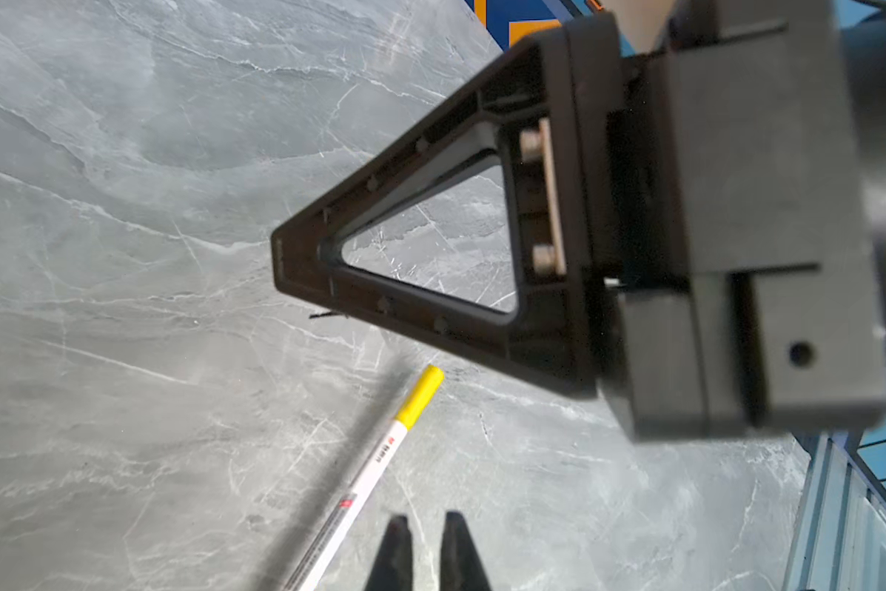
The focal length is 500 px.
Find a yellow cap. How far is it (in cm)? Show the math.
Position in the image: (428, 378)
Edge pixels: (402, 424), (438, 368)
Size in pixels = sqrt((438 - 402)^2 + (424 - 368)^2) = 67 px
Physical size ≈ 3.7 cm
Depth = focal length * physical size / size in pixels = 500 * 3.7 / 67 = 27.6 cm
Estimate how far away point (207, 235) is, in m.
0.286
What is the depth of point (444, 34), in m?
0.547
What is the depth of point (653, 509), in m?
0.359
